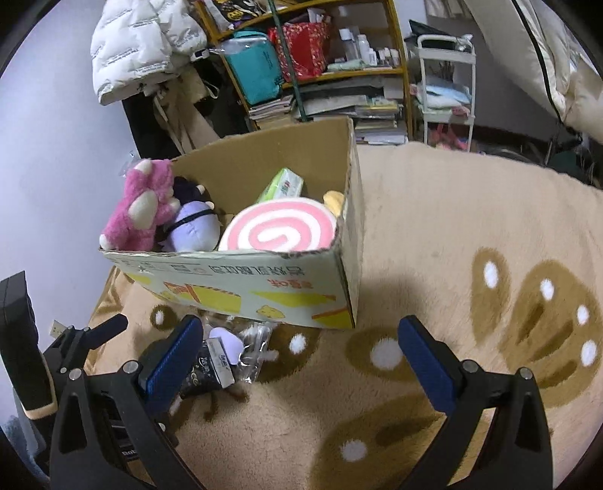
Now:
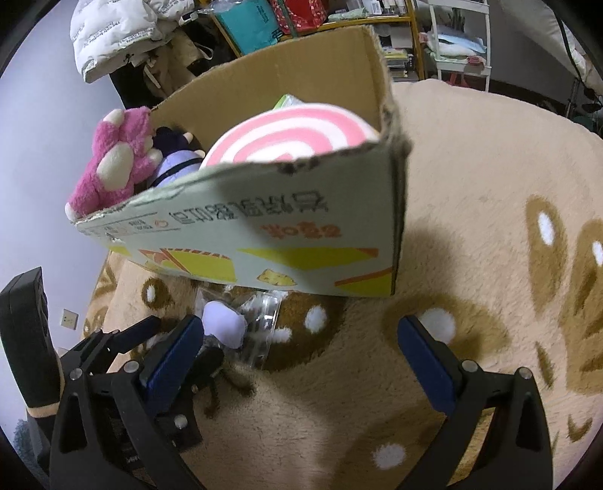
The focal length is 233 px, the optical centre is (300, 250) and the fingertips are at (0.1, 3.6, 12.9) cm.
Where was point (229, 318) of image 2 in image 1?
[231, 341]
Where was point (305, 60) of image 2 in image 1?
[301, 142]
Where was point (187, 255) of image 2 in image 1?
[206, 291]
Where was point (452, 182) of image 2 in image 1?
[412, 239]
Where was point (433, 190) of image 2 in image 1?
[395, 247]
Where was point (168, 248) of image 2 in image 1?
[192, 284]
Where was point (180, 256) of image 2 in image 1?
[200, 291]
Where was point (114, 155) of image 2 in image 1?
[143, 200]
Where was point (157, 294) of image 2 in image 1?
[166, 318]
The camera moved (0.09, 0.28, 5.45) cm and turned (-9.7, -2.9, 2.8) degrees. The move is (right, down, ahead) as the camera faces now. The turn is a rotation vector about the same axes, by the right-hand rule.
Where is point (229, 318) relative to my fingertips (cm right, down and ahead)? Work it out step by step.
In image 1: (231, 341)
Lens distortion: too large to triangulate
Estimated depth ≈ 15.5 cm
Right of the camera ≈ -5.0 cm
Down from the camera ≈ 4.9 cm
From the fingertips = (right, down, depth) − fingertips = (-5.0, 4.9, 15.5) − (0.1, 3.6, 12.9) = (-5.1, 1.3, 2.6) cm
Is that point where the fingertips would close? no
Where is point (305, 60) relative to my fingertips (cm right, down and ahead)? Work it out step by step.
In image 1: (301, 142)
Lens distortion: too large to triangulate
Estimated depth ≈ 12.6 cm
Right of the camera ≈ 0.4 cm
Down from the camera ≈ -13.7 cm
From the fingertips = (right, down, depth) − fingertips = (0.4, -13.7, 12.6) − (0.1, 3.6, 12.9) = (0.3, -17.3, -0.3) cm
Is that point where the fingertips would close? no
